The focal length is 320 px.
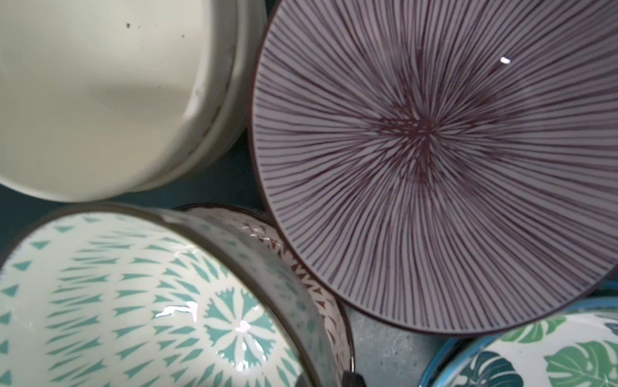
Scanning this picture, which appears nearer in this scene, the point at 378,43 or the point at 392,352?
the point at 378,43

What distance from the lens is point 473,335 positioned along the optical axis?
0.100m

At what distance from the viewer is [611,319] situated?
0.410ft

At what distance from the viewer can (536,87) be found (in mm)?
109

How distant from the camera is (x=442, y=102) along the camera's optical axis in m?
0.124

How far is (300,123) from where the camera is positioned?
0.386 ft

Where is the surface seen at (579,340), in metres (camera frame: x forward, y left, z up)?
(0.134, -0.118, -0.060)

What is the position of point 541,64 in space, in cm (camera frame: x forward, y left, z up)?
(10.6, -7.6, 3.9)

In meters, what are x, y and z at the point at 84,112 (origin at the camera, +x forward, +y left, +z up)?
(0.139, 0.094, 0.031)

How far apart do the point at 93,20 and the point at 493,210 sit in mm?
181

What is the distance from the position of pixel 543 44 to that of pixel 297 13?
0.079 meters

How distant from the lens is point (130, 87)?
15.1 cm

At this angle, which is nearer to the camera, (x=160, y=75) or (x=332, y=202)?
(x=332, y=202)

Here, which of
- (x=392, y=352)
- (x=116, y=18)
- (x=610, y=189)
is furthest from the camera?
(x=392, y=352)

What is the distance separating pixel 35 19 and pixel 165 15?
0.160 feet

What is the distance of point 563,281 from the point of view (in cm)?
9.7

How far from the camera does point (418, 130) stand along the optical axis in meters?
0.127

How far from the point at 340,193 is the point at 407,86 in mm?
46

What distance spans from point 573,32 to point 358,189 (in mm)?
80

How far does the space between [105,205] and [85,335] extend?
0.059m

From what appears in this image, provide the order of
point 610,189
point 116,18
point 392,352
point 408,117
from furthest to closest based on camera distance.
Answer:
1. point 392,352
2. point 116,18
3. point 408,117
4. point 610,189

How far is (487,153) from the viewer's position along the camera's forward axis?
0.120 m

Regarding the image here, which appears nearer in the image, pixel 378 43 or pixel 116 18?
pixel 378 43
